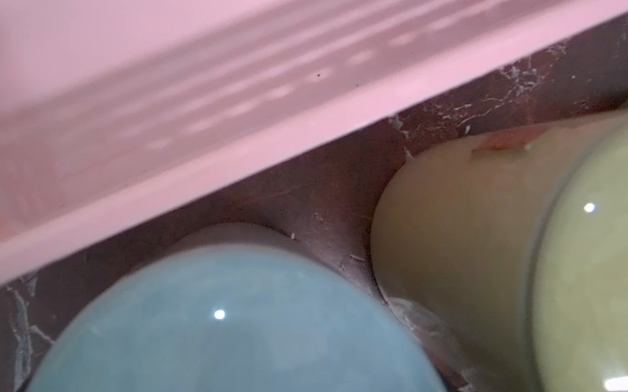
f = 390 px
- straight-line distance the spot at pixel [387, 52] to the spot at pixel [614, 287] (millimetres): 108
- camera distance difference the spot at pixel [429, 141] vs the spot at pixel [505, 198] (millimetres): 72
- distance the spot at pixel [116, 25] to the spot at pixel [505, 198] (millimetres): 138
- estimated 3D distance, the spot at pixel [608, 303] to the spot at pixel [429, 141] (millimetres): 97
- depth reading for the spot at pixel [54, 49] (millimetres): 129
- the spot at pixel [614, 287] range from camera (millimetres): 83
